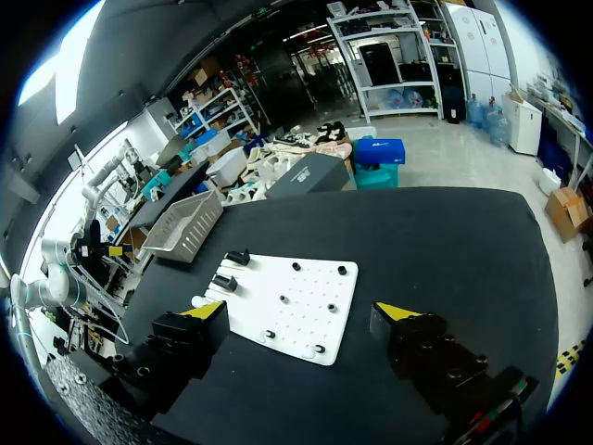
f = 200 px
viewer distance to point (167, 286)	47 cm
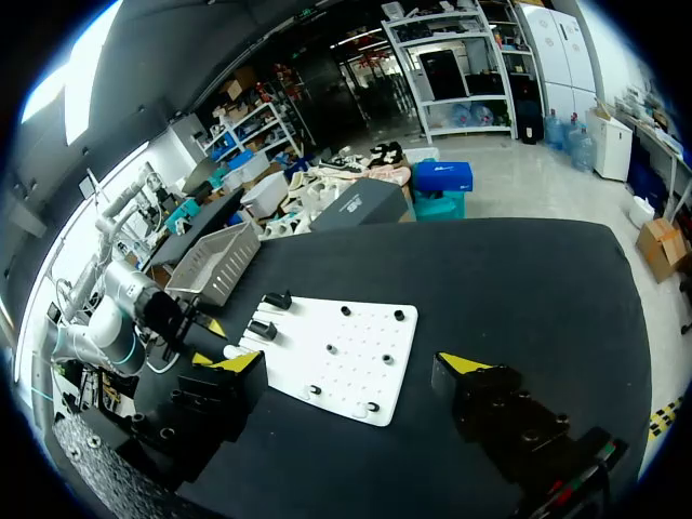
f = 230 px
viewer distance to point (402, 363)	25 cm
